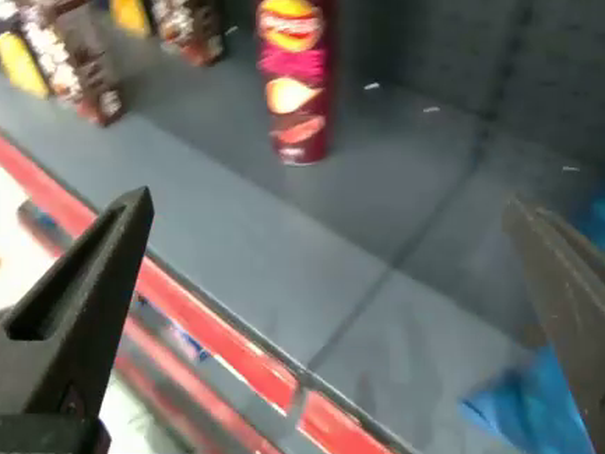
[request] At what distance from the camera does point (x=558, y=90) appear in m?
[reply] 0.410
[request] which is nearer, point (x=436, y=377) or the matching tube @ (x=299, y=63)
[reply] point (x=436, y=377)
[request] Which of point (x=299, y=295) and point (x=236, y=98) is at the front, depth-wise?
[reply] point (x=299, y=295)
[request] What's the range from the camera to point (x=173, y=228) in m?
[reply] 0.446
